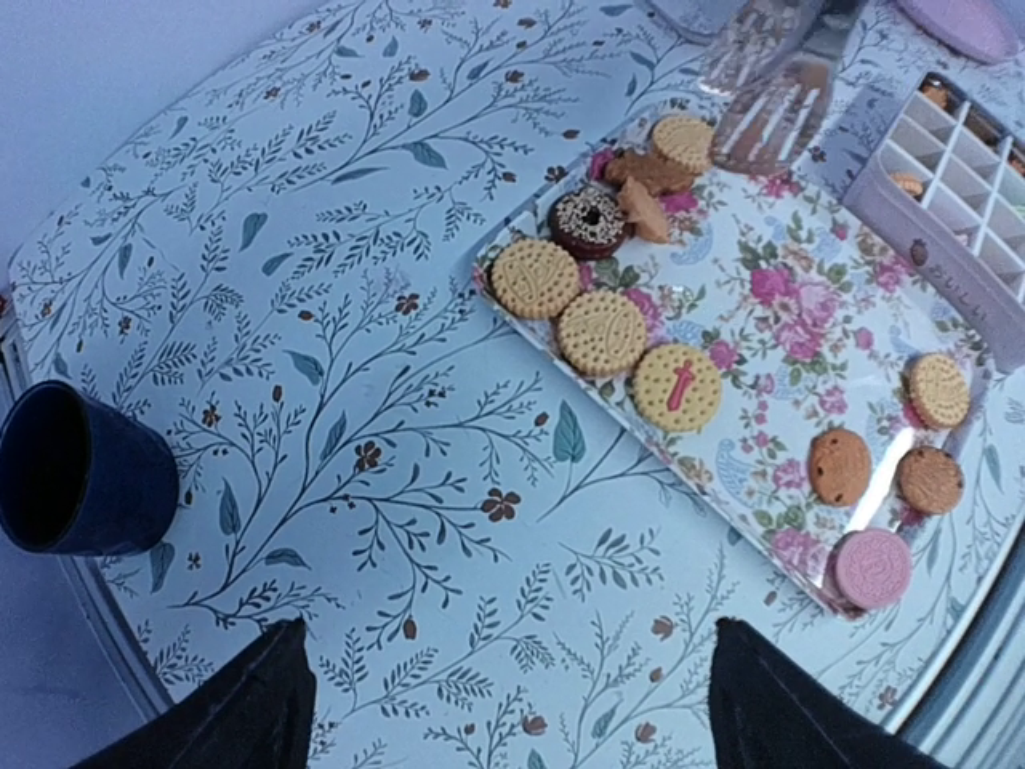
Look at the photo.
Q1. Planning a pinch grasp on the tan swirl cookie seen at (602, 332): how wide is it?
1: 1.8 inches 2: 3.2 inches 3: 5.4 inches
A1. 1

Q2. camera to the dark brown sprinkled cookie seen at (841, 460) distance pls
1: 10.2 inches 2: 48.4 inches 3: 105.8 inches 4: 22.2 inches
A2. 1

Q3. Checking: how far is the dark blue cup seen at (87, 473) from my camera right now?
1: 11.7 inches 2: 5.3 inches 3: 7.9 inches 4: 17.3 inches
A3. 3

